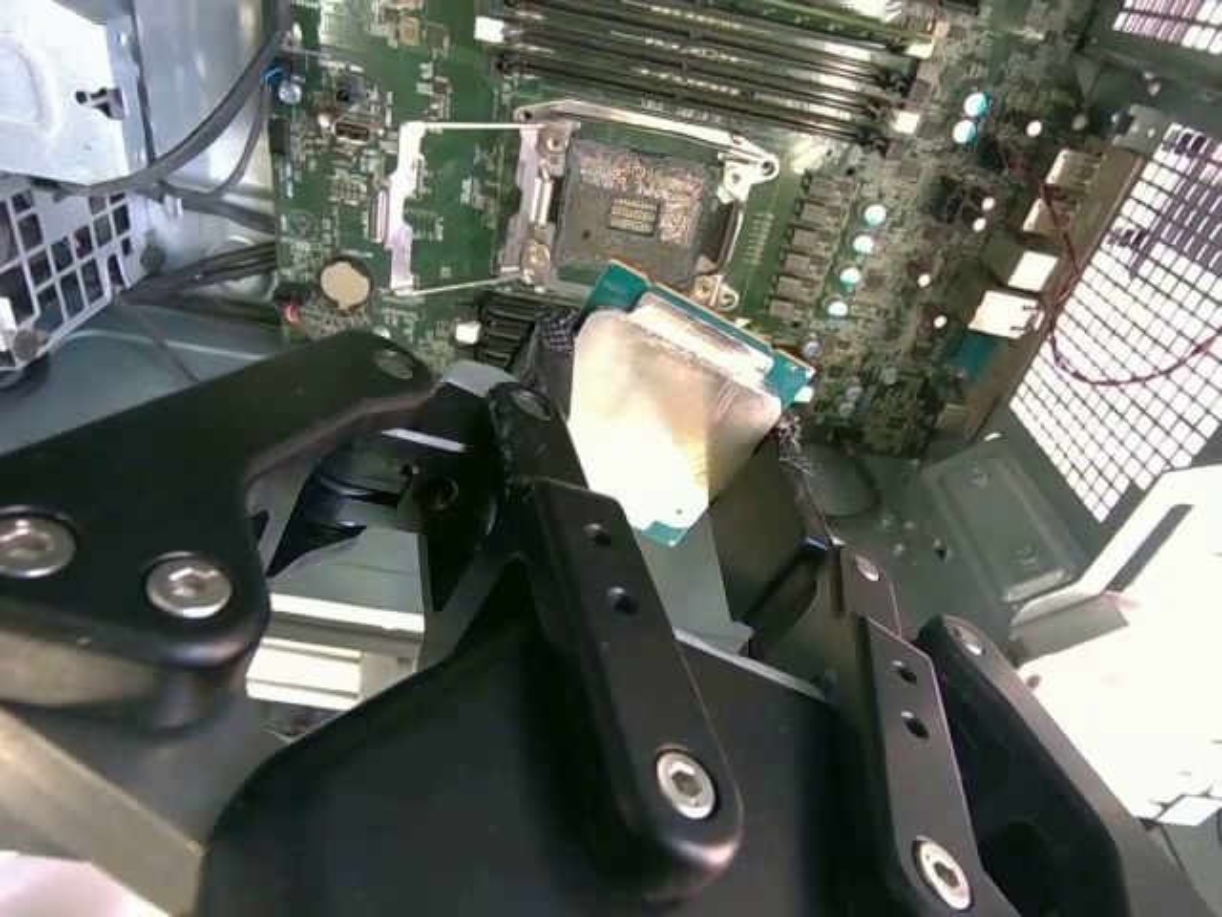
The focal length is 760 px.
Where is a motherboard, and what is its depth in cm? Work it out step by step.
Pixel: (795, 161)
Endpoints: (279, 228), (1054, 228)
Size in the image = 1054 − 279 = 775 px
Real size ≈ 30.5 cm
Depth = focal length × real size / size in the image = 760 × 30.5 / 775 = 29.9 cm
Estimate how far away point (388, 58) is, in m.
0.27
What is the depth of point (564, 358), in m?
0.13
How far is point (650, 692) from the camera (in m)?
0.07
